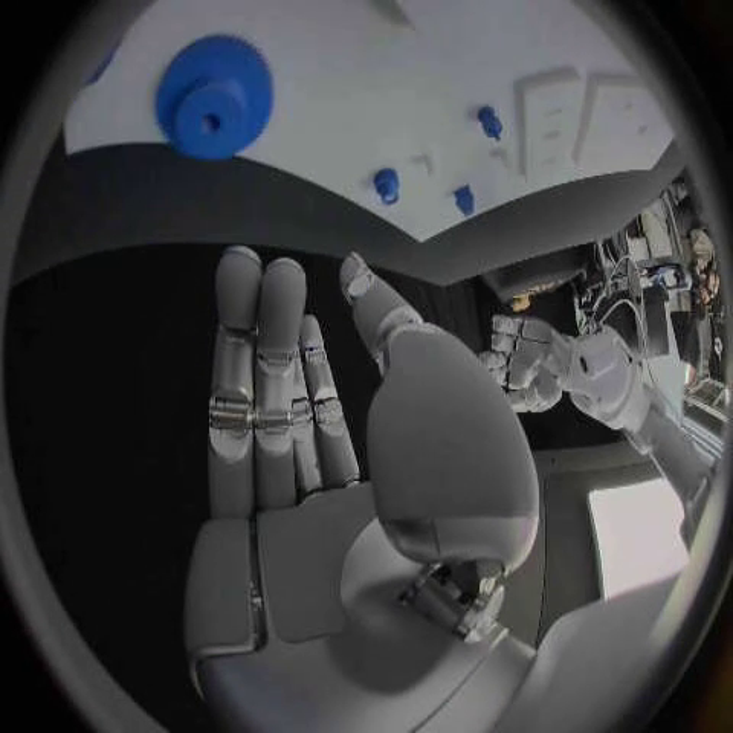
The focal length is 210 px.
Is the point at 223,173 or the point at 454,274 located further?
the point at 454,274

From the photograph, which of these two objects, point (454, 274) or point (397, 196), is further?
point (454, 274)

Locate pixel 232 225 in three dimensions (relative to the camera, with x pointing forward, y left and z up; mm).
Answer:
(161, 124, 110)

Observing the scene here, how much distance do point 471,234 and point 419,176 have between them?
0.204 metres

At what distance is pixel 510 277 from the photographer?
99.4 cm

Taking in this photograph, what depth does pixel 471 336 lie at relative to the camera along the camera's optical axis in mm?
2099

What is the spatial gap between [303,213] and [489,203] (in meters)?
0.228

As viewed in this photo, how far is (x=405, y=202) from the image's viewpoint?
195 mm

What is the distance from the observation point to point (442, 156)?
0.436ft

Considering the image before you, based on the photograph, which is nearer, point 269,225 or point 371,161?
point 371,161

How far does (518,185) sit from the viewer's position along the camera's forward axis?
0.161 meters

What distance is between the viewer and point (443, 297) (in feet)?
4.895

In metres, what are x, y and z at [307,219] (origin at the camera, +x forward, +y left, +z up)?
(0.195, 0.056, 0.126)

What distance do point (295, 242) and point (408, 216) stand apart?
0.462ft

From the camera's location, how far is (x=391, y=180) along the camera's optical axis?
14.6cm

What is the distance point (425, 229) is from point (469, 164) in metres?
0.123

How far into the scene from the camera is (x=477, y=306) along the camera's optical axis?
2.597m

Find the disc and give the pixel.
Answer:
(213,95)
